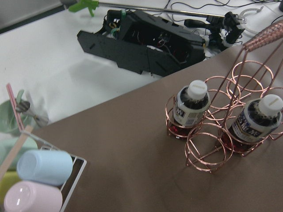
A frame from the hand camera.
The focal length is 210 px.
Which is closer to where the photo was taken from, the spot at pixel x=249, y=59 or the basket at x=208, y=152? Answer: basket at x=208, y=152
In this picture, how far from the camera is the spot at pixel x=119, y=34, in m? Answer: 0.688
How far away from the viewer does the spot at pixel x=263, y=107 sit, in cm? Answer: 34.6
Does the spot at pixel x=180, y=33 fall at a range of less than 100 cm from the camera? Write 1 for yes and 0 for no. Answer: 1
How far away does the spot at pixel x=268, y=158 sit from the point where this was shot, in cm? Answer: 47.8
